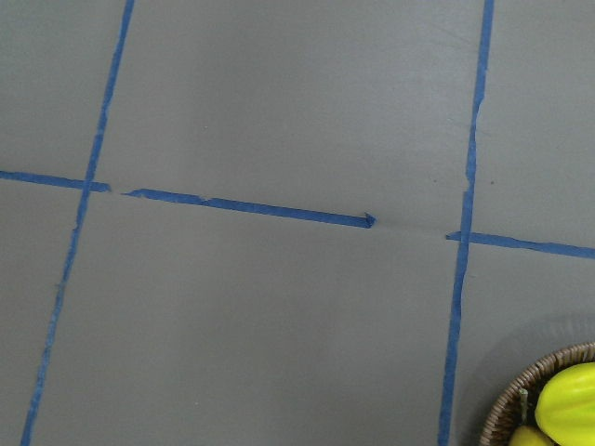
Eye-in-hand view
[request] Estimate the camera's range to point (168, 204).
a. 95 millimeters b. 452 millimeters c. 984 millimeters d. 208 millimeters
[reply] b
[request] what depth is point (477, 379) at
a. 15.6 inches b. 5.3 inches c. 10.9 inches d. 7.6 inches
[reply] a
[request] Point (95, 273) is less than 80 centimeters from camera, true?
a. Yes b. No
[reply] a
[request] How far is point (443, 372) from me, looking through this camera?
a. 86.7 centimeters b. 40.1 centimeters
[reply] b
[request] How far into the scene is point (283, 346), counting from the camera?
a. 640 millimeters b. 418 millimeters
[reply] b
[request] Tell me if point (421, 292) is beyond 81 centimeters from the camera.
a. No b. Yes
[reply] a
